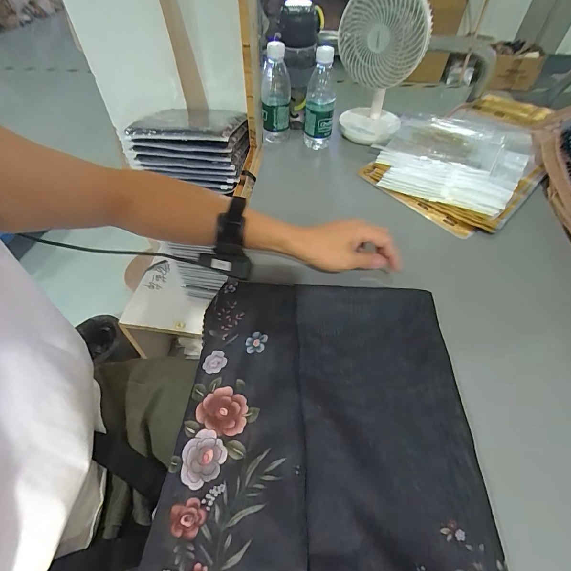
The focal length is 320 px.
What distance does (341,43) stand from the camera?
58.8 cm

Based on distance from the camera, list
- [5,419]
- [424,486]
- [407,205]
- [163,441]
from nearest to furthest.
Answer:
[5,419] < [424,486] < [163,441] < [407,205]

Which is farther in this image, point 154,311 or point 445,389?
point 154,311

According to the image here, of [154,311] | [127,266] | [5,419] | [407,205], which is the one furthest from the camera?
[127,266]

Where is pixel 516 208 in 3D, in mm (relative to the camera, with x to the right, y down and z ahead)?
(401, -133, 556)

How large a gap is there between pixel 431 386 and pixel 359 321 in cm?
11.1

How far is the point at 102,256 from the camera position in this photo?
1.213 metres

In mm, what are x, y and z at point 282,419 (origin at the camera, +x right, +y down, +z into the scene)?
(-3, 144, 346)

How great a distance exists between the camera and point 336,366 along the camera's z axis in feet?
1.258

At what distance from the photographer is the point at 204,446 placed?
334 millimetres

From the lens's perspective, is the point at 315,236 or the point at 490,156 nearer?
the point at 315,236

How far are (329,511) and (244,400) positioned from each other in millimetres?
136

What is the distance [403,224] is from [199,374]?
0.431m

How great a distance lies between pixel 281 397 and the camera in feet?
1.177

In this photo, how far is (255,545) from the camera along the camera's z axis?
0.284 metres

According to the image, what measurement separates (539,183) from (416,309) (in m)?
0.434

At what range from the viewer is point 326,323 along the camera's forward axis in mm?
418

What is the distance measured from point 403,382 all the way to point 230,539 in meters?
0.234

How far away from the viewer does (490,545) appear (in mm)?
277

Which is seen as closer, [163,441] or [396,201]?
[163,441]

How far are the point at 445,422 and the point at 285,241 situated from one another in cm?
27.6

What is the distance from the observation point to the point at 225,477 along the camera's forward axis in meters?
0.318

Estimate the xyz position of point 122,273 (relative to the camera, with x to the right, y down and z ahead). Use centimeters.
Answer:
(-62.3, -4.7, 122.5)
